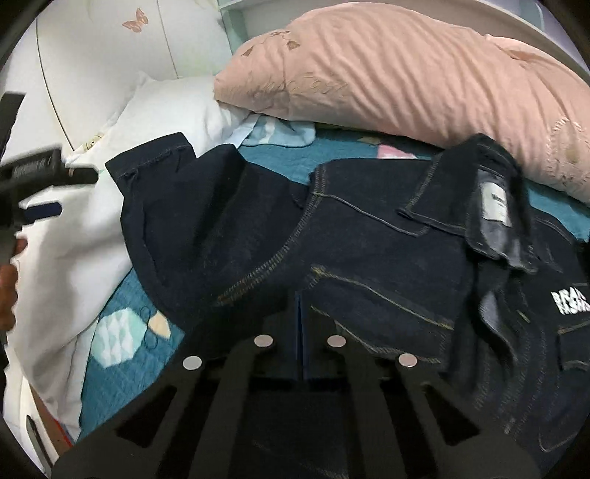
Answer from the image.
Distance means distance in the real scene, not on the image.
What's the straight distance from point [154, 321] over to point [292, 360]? 18.1 centimeters
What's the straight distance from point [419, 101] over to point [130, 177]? 37.0 centimeters
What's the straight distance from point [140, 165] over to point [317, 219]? 23.3 centimeters
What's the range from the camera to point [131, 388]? I'd estimate 13.6 centimeters.
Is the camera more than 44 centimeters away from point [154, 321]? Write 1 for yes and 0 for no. 0
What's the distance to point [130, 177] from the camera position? Around 22.3 centimeters.
